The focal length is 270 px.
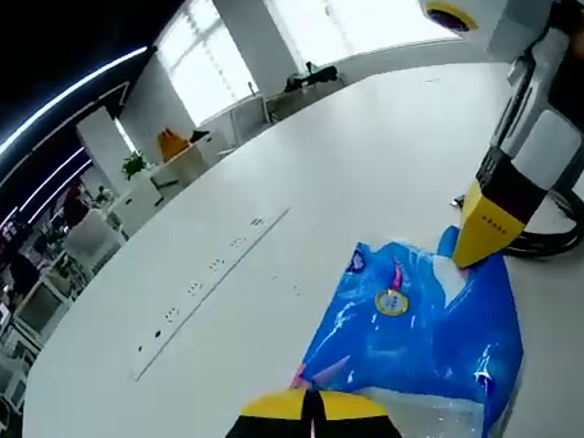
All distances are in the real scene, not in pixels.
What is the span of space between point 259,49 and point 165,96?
225.3 cm

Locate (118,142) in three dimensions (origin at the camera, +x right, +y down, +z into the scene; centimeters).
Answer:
(-338.2, -161.1, 435.4)

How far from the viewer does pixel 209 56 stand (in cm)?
316.7

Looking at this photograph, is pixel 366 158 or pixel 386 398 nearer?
pixel 386 398

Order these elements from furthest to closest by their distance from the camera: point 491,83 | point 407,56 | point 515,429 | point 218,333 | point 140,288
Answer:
point 407,56, point 491,83, point 140,288, point 218,333, point 515,429

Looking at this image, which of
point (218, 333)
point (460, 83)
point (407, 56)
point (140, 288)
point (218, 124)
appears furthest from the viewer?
point (218, 124)

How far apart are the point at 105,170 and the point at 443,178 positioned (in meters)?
5.40

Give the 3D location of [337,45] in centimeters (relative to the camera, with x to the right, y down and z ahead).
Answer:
(37.7, -170.0, 220.1)

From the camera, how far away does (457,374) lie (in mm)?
86

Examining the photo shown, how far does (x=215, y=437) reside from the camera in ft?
0.46

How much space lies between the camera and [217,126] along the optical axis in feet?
11.95

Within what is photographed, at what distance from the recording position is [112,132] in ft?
13.90

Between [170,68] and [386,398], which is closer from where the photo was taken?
[386,398]

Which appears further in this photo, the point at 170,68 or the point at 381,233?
the point at 170,68

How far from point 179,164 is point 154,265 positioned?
2.96 m

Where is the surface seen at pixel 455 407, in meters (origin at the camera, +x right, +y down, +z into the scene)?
(0.081, 0.092, 0.092)

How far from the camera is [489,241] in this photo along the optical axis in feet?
0.33

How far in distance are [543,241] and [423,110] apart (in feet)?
1.62

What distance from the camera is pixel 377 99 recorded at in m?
0.81

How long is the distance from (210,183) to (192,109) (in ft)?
12.92

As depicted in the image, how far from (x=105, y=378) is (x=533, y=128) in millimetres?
456

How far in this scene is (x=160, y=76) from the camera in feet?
12.46

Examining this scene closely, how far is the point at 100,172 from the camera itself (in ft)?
13.59
